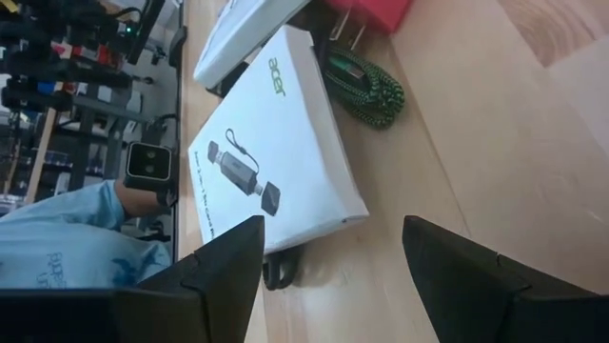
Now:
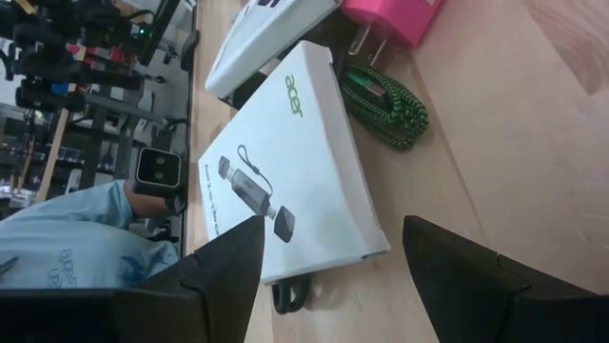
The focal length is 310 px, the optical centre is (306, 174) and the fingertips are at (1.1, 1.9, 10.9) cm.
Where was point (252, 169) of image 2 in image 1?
[240, 150]
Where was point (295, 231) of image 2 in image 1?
[280, 204]
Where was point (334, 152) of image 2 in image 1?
[315, 127]
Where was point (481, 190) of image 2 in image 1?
[453, 159]
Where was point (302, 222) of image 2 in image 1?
[287, 195]
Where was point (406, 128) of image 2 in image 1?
[384, 106]
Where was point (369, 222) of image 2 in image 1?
[348, 189]
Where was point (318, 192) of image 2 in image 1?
[302, 168]
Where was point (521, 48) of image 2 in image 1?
[487, 28]
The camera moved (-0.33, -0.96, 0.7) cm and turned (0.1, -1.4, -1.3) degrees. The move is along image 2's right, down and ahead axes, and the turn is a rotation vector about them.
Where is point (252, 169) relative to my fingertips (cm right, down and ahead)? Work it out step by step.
Same point in image 1: (240, 150)
Lens distortion: small
Corrected for the turn = (240, 150) rotated by (-0.1, 1.4, 1.3) degrees = (248, 149)
Parallax in y = 149 - 169 = -20 px
Pixels from centre = 149 - 174 = -25 px
Depth = (focal length * move down - pixels from centre * move ahead) / parallax = (310 * (-0.96) - (-25) * 0.7) / (-20) = (-297.6 - (-17.5)) / (-20) = -280.1 / (-20) = 14.0 cm
Right of the camera = (x - centre x) * depth / focal length = (252 - 306) * 14.0 / 310 = -2.4 cm
Down from the camera = (y - centre y) * depth / focal length = (169 - 174) * 14.0 / 310 = -0.2 cm
Offset = (right, down, depth) - fingertips = (-2.4, -0.2, 14.0) - (1.1, 1.9, 10.9) = (-3.5, -2.1, 3.1) cm
If I closed now, would that point be between the fingertips? no
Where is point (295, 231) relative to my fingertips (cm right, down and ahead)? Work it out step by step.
Same point in image 1: (280, 204)
Lens distortion: small
Corrected for the turn = (280, 204) rotated by (-0.1, 1.4, 1.3) degrees = (287, 204)
Parallax in y = 204 - 231 = -27 px
Pixels from centre = 204 - 174 = 30 px
Depth = (focal length * move down - pixels from centre * move ahead) / parallax = (310 * (-0.96) - 30 * 0.7) / (-27) = (-297.6 - 21) / (-27) = -318.6 / (-27) = 11.8 cm
Right of the camera = (x - centre x) * depth / focal length = (295 - 306) * 11.8 / 310 = -0.4 cm
Down from the camera = (y - centre y) * depth / focal length = (231 - 174) * 11.8 / 310 = 2.2 cm
Offset = (right, down, depth) - fingertips = (-0.4, 2.2, 11.8) - (1.1, 1.9, 10.9) = (-1.5, 0.3, 0.9) cm
If I closed now, would that point be between the fingertips? maybe
